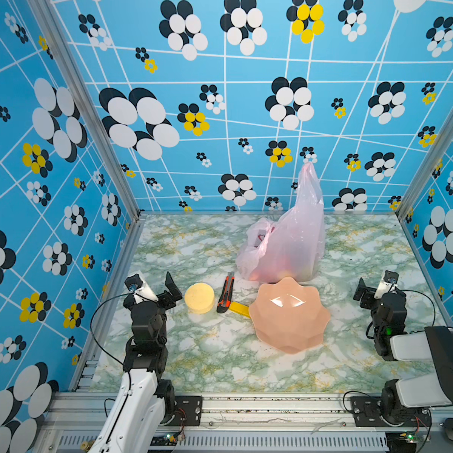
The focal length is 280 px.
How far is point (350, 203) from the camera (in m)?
1.235
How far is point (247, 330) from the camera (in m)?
0.898
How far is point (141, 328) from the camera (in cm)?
58.9
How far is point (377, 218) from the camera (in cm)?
120.8
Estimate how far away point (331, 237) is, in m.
1.146
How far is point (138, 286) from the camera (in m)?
0.675
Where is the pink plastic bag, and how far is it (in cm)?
(288, 246), 90.1 cm
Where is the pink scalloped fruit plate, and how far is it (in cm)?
(287, 315), 92.7 cm
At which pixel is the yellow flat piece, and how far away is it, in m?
(237, 308), 0.938 m
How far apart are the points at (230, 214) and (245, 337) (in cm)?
54.6
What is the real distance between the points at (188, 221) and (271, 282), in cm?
48.1
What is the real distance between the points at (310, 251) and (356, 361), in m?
0.363
